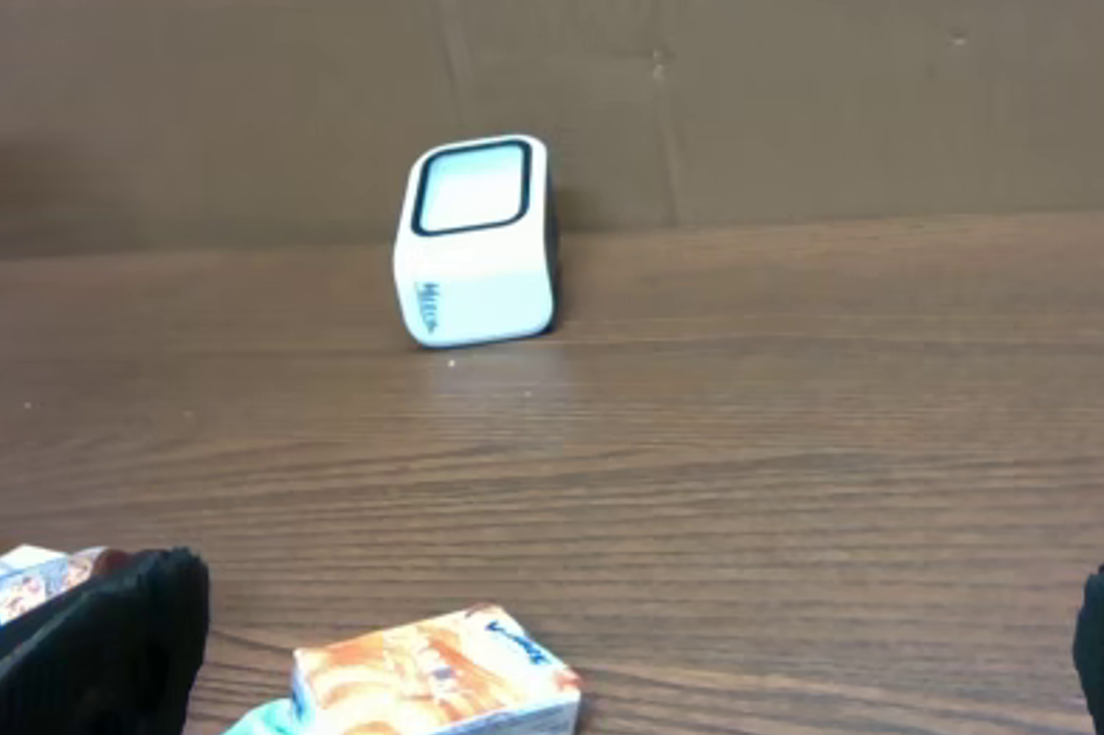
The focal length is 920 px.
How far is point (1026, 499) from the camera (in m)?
0.35
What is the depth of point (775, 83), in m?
0.59
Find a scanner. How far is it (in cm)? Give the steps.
Location: (477, 235)
Edge pixels: (397, 247), (554, 236)
Size in pixels = √((554 - 397)² + (247 - 236)²) = 157 px
Real size ≈ 9.2 cm
Depth = focal length × real size / size in pixels = 920 × 9.2 / 157 = 53.9 cm
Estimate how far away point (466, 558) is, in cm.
37.4
